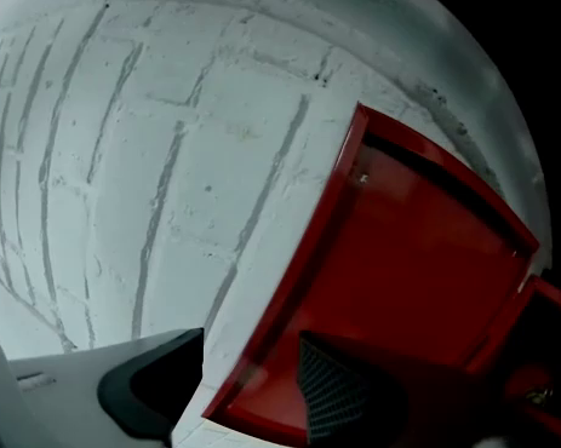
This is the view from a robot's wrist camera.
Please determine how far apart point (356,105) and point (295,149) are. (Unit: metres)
0.049 m
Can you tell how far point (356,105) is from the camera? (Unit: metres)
0.098 m
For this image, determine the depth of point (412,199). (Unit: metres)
0.091 m
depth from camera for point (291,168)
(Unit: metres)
0.096 m
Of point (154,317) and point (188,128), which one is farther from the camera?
point (154,317)
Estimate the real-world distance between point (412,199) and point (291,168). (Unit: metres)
0.067 m
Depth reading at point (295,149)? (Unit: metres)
0.093 m
